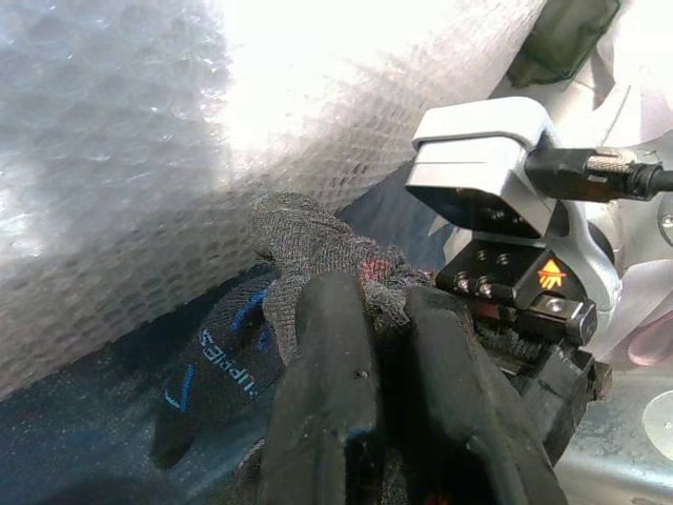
From the camera, how far is the dark grey sock-like cloth located at <306, 237>?
Answer:
11.9 cm
Does the spot at pixel <315, 258> appear deeper in the image than the spot at pixel <100, 280>? Reply YES or NO.
Answer:
NO
